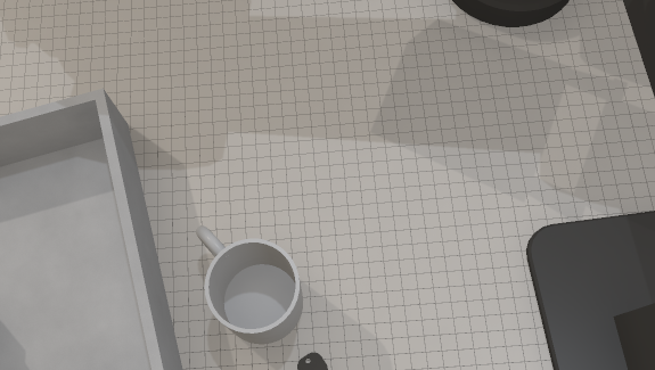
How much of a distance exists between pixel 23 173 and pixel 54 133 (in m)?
0.058

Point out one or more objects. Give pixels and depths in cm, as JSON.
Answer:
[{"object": "mug", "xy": [252, 288], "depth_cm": 57.2}]

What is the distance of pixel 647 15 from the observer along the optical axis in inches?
19.75

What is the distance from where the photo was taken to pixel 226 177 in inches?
23.94

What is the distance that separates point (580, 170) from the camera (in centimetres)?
61.1

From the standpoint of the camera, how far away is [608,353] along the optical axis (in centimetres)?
55.1

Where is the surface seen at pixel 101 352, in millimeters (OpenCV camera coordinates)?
(-189, 141, 555)

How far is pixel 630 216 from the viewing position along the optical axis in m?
0.587

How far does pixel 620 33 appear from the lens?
65.5 cm

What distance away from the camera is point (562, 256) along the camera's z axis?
576 mm

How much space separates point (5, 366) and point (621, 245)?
20.71 inches

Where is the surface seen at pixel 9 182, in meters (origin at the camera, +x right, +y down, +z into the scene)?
(-0.292, -0.002, 0.603)

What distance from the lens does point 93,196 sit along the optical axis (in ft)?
1.964
